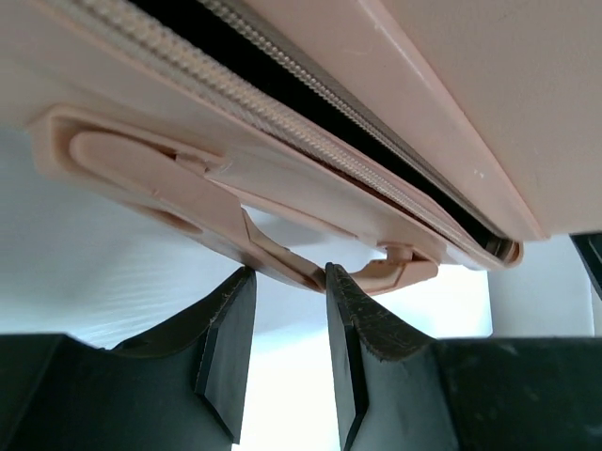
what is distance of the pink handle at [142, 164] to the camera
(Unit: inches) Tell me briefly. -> Seen from the camera, the pink handle at [142, 164] lies at a depth of 3.9 inches.
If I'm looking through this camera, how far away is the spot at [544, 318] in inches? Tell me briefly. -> The spot at [544, 318] is at a depth of 24.1 inches.
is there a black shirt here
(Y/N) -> N
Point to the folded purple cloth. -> I don't see the folded purple cloth anywhere in the frame.
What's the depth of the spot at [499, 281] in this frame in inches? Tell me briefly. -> The range from the camera to the spot at [499, 281] is 25.5 inches.
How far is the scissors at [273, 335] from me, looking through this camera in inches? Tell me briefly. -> I can't see the scissors here.
